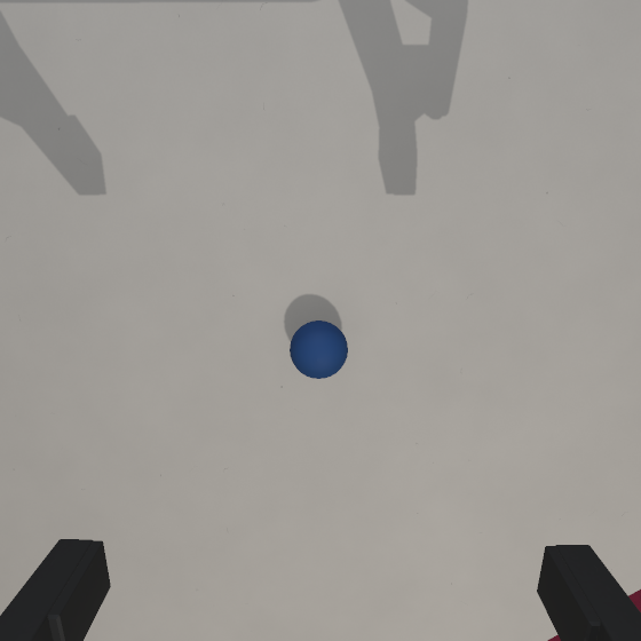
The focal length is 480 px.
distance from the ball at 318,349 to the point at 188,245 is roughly 83mm
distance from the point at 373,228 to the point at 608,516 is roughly 215mm
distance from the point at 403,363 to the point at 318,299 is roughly 56mm
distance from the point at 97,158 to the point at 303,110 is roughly 99mm
